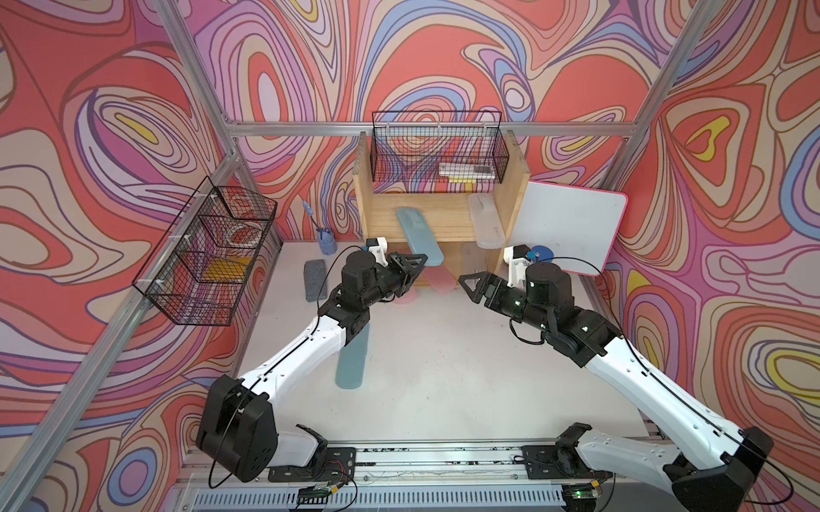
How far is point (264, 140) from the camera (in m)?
0.95
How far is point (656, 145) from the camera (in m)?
0.86
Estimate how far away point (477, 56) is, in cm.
80.8
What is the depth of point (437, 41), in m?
0.78
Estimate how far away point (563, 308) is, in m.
0.52
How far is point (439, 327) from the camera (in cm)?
99.6
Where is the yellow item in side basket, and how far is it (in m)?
(232, 268), 0.726 m
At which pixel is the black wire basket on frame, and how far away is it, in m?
(197, 274), 0.750 m
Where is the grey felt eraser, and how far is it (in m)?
(314, 269), 1.105 m
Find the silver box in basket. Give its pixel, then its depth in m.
(456, 171), 0.833 m
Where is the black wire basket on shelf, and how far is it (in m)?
(439, 146), 0.982 m
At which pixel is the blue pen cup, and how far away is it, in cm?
(327, 238), 112.7 cm
